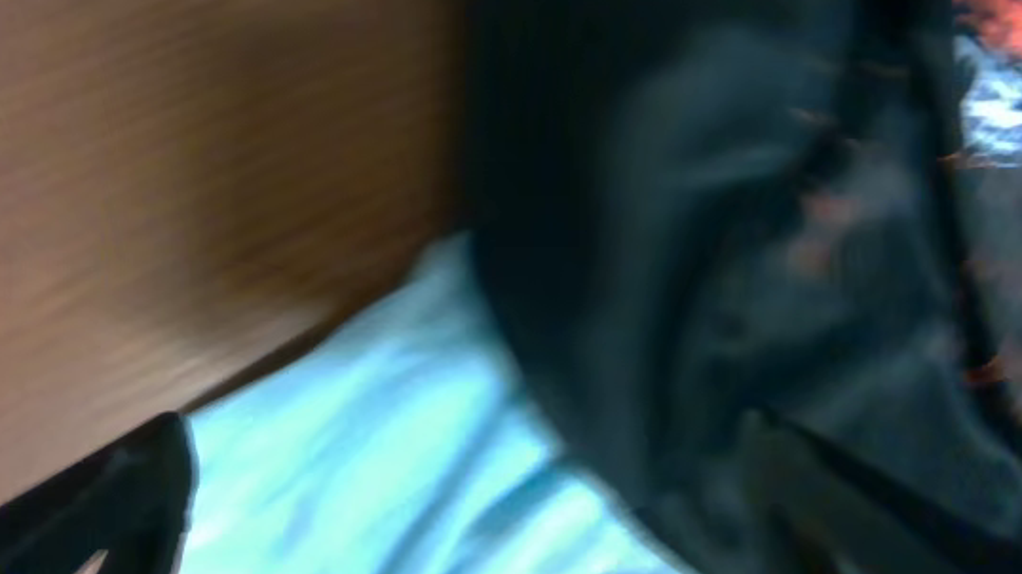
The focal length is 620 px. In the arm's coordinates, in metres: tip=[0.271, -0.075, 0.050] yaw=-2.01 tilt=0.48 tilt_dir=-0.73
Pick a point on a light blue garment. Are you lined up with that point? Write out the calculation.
Light blue garment: at (382, 472)
Spot straight below the gripper: (423, 379)
Gap right in the image ≈ -0.010 m
Gap up in the image ≈ -0.023 m
Image right, in the arm's axes = (cos(yaw), sin(yaw)) = (cos(-2.01), sin(-2.01)) = (-0.425, -0.905)
Image up, in the arm's axes = (-sin(yaw), cos(yaw)) = (0.905, -0.425)
Move = gap right × image right + gap up × image up = -0.010 × (-0.425, -0.905) + (-0.023) × (0.905, -0.425) = (-0.017, 0.019) m
Target = tip + move = (0.271, -0.075) + (-0.017, 0.019) = (0.254, -0.056) m
Distance to move = √((-0.017)² + 0.019²) = 0.025 m
Lined up (within 0.02 m)? 0.025 ≥ 0.02, so no
